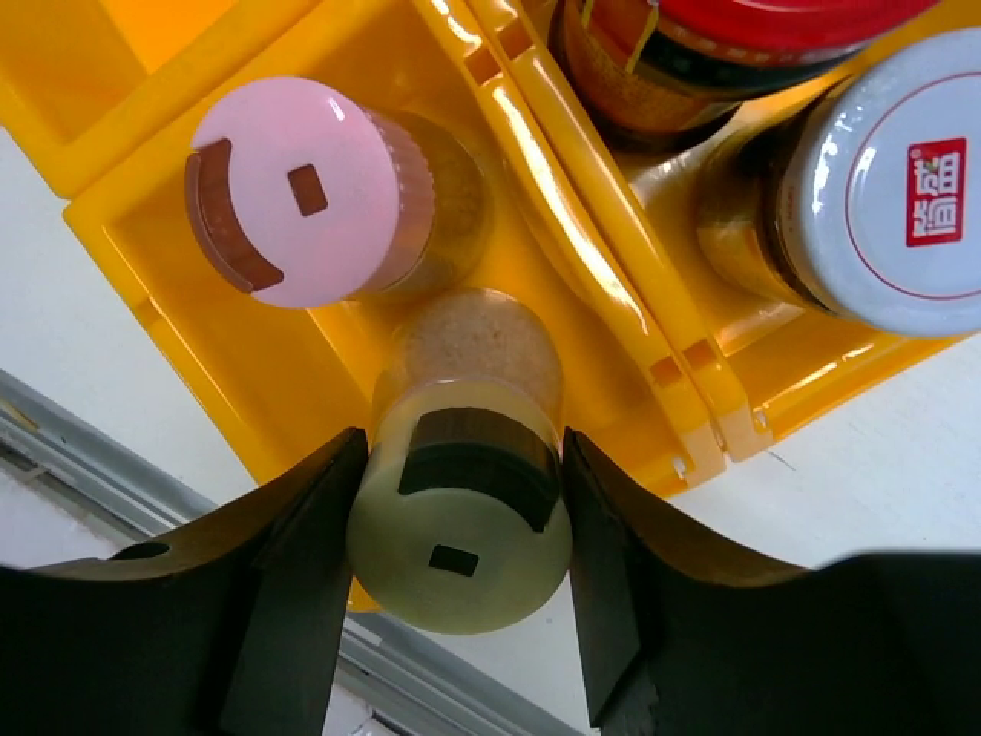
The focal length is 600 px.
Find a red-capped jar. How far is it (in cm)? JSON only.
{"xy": [767, 32], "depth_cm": 8.3}
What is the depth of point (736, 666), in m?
0.05
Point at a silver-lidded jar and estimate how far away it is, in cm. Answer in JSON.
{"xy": [906, 184], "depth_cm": 12.1}
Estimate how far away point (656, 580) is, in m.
0.07
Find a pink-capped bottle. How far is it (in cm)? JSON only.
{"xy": [307, 190], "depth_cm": 12.3}
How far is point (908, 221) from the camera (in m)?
0.12
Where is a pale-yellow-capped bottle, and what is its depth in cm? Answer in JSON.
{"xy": [459, 535], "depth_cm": 11.2}
